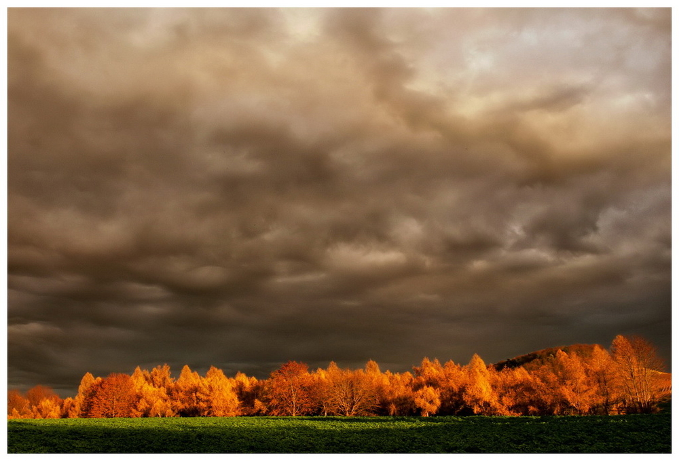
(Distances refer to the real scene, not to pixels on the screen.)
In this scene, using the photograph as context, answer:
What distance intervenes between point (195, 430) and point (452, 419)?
110 ft

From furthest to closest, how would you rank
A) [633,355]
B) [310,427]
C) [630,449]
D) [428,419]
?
[633,355] > [428,419] > [310,427] > [630,449]

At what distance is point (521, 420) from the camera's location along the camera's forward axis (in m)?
53.2

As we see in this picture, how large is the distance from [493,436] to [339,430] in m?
14.7

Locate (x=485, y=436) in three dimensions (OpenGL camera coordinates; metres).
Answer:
(12.14, -17.12, -39.12)

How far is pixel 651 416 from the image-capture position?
45.2 m

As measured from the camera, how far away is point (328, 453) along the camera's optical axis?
3506 centimetres

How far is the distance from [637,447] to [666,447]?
7.38ft

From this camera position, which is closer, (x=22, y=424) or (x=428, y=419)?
(x=22, y=424)

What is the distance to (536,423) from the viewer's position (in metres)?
46.8

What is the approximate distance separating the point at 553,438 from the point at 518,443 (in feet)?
9.99

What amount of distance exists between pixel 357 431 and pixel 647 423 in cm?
2555

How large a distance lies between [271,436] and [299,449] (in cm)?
693

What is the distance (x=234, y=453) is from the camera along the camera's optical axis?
36.2 meters

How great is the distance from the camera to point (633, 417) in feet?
154

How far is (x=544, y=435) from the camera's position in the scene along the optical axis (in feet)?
127

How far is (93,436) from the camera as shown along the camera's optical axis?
4409 cm

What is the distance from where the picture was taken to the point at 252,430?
48.5m

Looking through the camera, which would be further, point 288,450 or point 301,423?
point 301,423

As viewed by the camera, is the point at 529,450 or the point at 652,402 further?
the point at 652,402

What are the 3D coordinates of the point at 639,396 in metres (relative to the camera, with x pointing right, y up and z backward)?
(47.62, -26.32, -74.94)

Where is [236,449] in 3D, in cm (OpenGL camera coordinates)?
(-808, -1722, -3703)

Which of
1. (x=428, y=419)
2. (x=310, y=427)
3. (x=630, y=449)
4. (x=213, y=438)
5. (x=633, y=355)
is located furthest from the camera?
(x=633, y=355)
